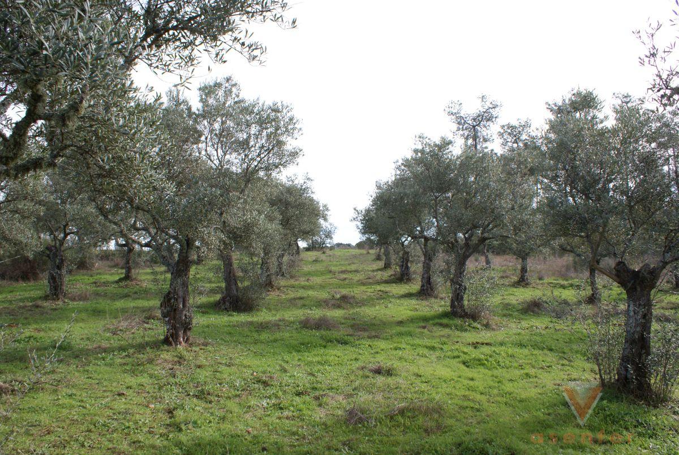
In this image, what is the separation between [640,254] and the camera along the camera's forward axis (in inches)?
432

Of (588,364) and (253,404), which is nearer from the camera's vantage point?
(253,404)

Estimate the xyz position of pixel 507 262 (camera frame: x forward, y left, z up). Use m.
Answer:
(45.84, -20.67, -4.24)

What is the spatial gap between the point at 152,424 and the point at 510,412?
7857 mm

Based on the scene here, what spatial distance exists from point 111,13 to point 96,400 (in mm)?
8317

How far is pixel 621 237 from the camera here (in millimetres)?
10727

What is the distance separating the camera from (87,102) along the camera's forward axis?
18.3ft

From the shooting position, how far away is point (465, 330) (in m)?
17.0

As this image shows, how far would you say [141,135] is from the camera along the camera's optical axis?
5.85 m

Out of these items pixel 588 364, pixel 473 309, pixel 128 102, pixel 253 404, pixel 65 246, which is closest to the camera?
pixel 128 102

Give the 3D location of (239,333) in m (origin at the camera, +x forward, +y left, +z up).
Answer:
(15.76, 4.22, -4.47)

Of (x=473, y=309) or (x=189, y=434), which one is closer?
(x=189, y=434)

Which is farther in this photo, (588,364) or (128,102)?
(588,364)

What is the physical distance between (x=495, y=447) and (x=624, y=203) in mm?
7164

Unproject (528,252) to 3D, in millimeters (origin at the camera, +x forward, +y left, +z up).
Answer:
(23062, -11693, -1573)

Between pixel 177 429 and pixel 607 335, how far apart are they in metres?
10.3

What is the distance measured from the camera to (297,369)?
1155cm

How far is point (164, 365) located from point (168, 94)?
12.0 m

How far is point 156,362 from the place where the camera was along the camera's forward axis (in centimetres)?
1168

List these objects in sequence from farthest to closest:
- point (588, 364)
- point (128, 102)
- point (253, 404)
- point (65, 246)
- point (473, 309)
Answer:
1. point (65, 246)
2. point (473, 309)
3. point (588, 364)
4. point (253, 404)
5. point (128, 102)

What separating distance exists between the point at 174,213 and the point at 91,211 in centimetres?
1195

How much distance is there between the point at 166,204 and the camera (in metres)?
11.4

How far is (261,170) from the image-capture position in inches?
779
